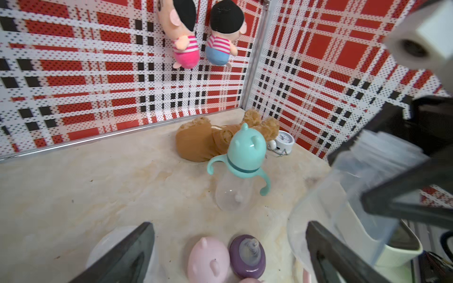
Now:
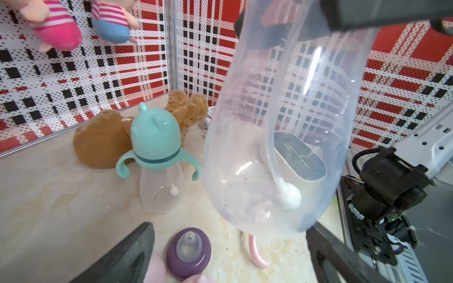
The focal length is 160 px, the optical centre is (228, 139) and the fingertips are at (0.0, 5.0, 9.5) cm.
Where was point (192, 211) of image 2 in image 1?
[251, 221]
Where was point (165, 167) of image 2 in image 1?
[245, 177]
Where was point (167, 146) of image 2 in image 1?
[253, 162]
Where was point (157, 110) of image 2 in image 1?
[255, 131]
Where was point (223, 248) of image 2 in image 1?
[276, 267]
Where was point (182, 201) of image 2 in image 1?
[244, 209]
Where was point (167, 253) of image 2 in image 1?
[230, 247]
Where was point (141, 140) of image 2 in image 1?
[238, 151]
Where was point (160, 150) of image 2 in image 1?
[248, 163]
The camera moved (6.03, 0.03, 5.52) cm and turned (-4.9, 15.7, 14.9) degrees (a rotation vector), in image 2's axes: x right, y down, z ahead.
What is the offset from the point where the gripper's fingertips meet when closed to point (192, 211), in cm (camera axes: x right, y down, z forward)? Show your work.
Match in image 1: (251, 221)
Lens distortion: small
With the camera's turn undone = (251, 221) rotated by (4.9, -15.7, -14.9) degrees = (225, 201)
Parallax in x = 225 − 192 = 33 px
Pixels from centre = 225 − 228 = -3 px
Depth = (focal length × move right − pixels from centre × move ahead) ÷ parallax = (160 × 6.03 − (-3) × 5.52) ÷ 33 = (964.8 − (-16.56)) ÷ 33 = 981.36 ÷ 33 = 29.7 cm
Right of the camera ≈ -6.8 cm
Down from the camera ≈ 12.6 cm
From the fingertips = (right, down, depth) − fingertips = (-6.8, 12.6, 29.7) − (0.0, 5.0, 9.5) = (-6.8, 7.6, 20.2) cm
If I closed now, would that point be between the fingertips? no
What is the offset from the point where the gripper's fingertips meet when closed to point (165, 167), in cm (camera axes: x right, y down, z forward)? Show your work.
Match in image 1: (245, 177)
Lens distortion: small
With the camera's turn undone = (245, 177) rotated by (4.9, -15.7, -14.9) degrees = (209, 163)
Parallax in x = 209 − 165 = 44 px
Pixels from centre = 209 − 228 = -19 px
Depth = (focal length × move right − pixels from centre × move ahead) ÷ parallax = (160 × 6.03 − (-19) × 5.52) ÷ 44 = (964.8 − (-104.88)) ÷ 44 = 1069.68 ÷ 44 = 24.3 cm
Right of the camera ≈ -9.7 cm
Down from the camera ≈ 4.0 cm
From the fingertips = (right, down, depth) − fingertips = (-9.7, 4.0, 24.3) − (0.0, 5.0, 9.5) = (-9.7, -1.0, 14.8) cm
If I closed now, would that point be between the fingertips? no
